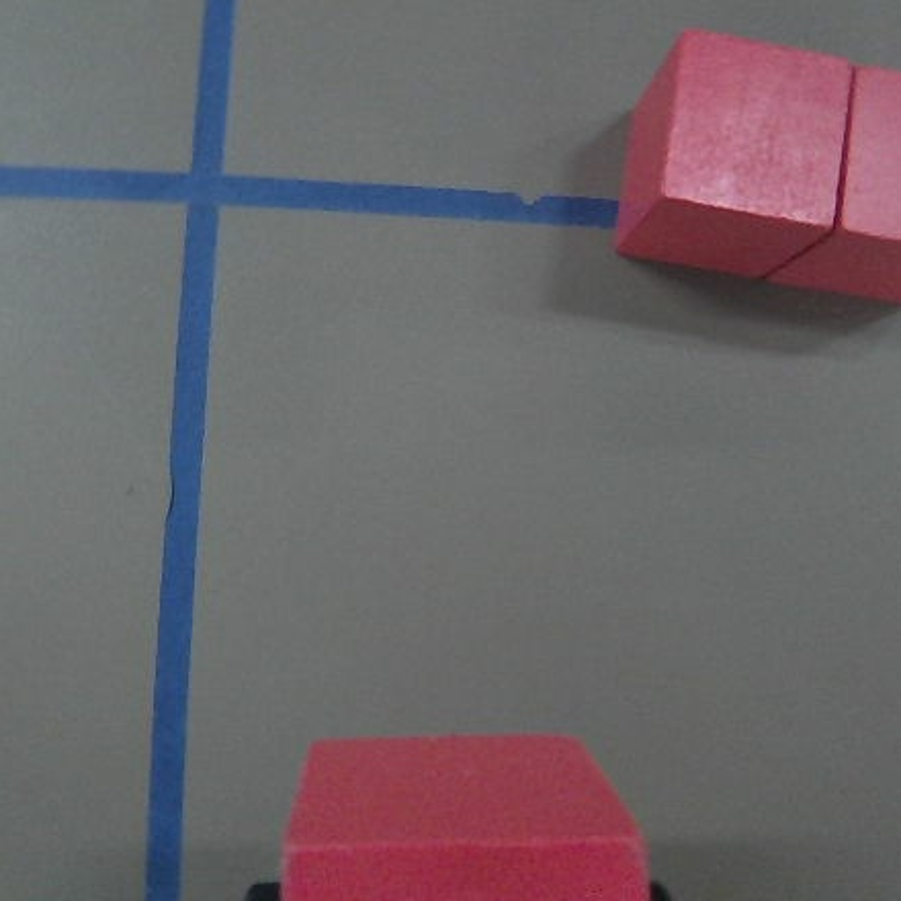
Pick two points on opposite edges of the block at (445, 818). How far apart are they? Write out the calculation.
Actual span ≈ 4.9 cm
Opposite edges: (291, 818), (631, 818)
Span in pixels = 631 - 291 = 340 px
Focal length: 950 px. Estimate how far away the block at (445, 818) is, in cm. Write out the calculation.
Depth = focal length * actual span / span in pixels = 950 * 4.9 / 340 = 13.7 cm
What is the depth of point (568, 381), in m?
0.301
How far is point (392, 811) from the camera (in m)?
0.139
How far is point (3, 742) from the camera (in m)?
0.279
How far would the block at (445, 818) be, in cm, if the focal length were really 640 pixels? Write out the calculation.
Depth = focal length * actual span / span in pixels = 640 * 4.9 / 340 = 9.2 cm
